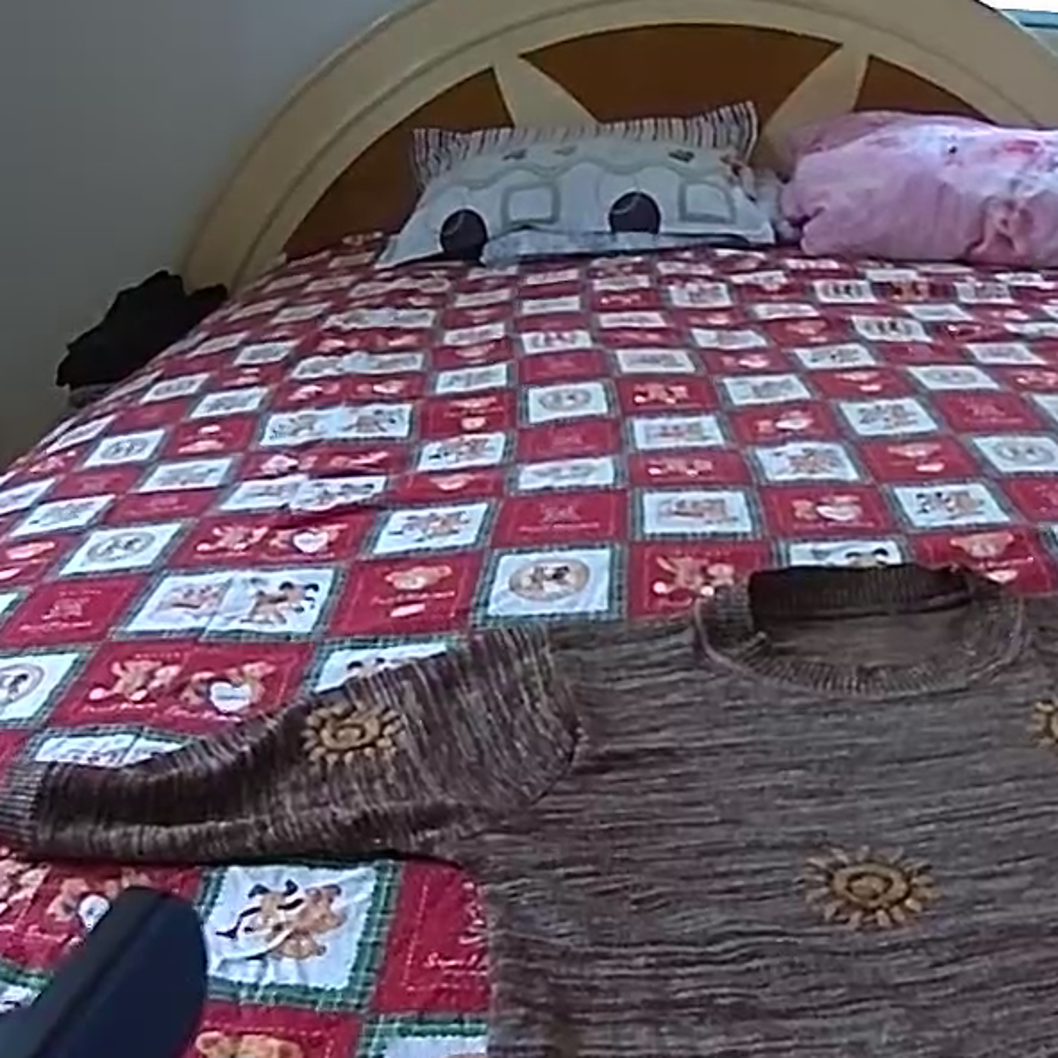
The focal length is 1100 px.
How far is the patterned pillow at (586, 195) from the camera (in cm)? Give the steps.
Real size ≈ 53.1 cm
Endpoints: (417, 205), (769, 185)
Apparent size = √((769 - 417)² + (205 - 185)²) = 353 px
Distance = focal length × real size / apparent size = 1100 × 53.1 / 353 = 165.5 cm
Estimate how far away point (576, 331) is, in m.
1.140
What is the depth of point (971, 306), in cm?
124.0
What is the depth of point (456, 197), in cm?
155.3
